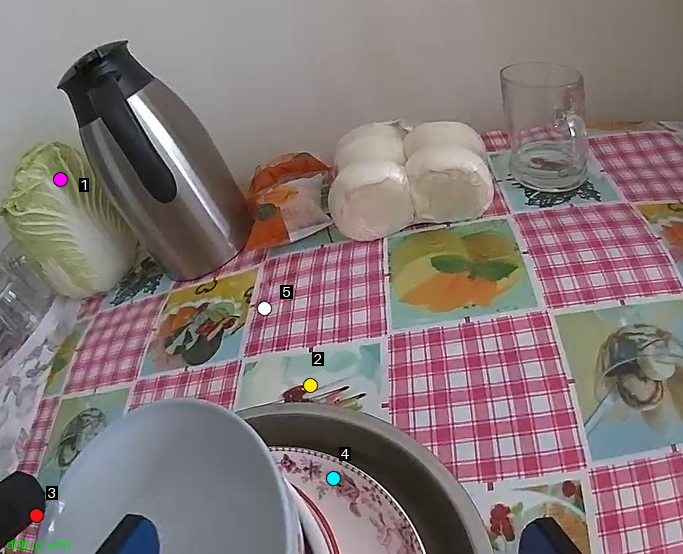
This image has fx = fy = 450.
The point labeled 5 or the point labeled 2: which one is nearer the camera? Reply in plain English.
In the depth comparison of the point labeled 5 and the point labeled 2, the closer one is the point labeled 2.
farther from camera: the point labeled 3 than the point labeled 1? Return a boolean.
False
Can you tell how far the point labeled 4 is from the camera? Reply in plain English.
In camera coordinates, the point labeled 4 has a depth of 21.5 cm.
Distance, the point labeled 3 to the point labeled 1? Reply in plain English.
The point labeled 3 and the point labeled 1 sit about 43.4 cm from each other.
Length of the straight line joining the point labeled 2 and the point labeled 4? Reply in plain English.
A straight line from the point labeled 2 to the point labeled 4 would be 11.4 cm long.
